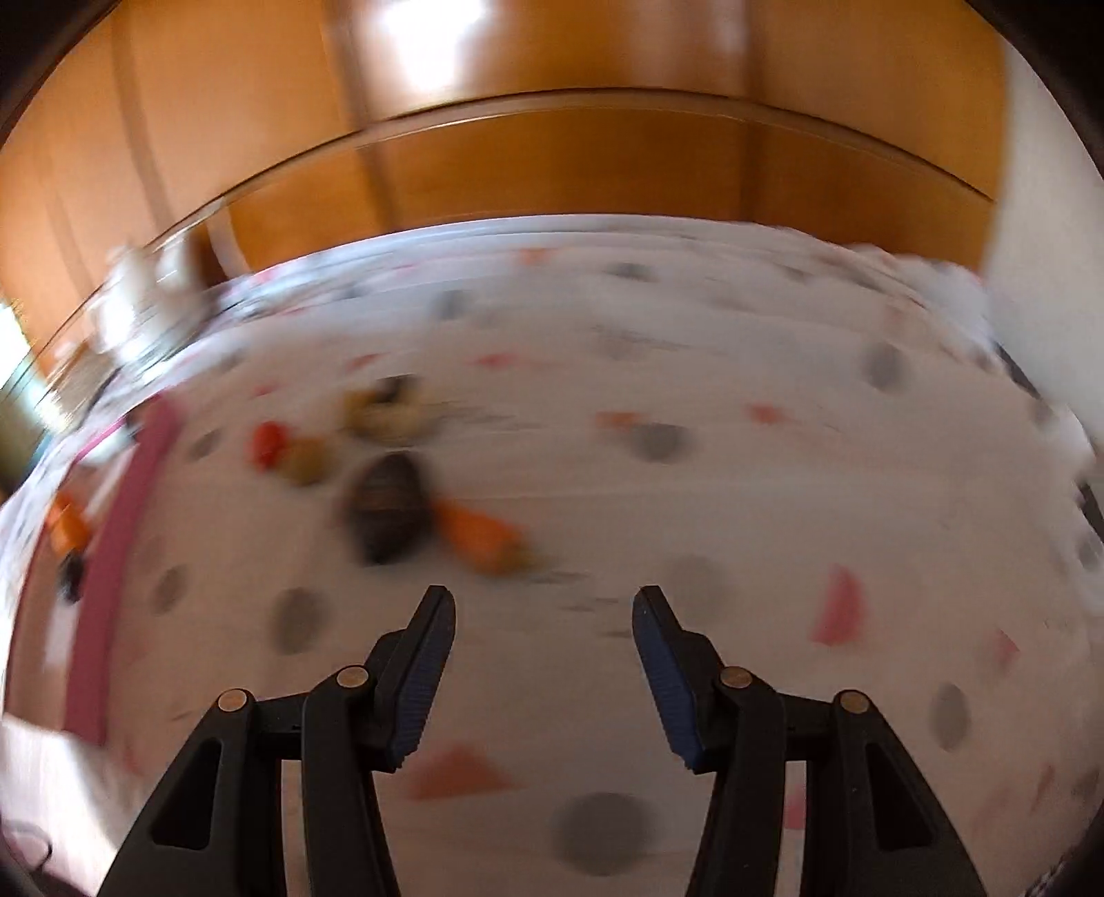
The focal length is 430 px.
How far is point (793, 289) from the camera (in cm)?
25.3
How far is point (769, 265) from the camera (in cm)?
26.0
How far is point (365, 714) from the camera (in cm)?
6.5
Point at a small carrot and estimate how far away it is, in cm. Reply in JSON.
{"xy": [492, 546], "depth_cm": 15.4}
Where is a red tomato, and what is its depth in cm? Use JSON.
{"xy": [270, 437], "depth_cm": 20.5}
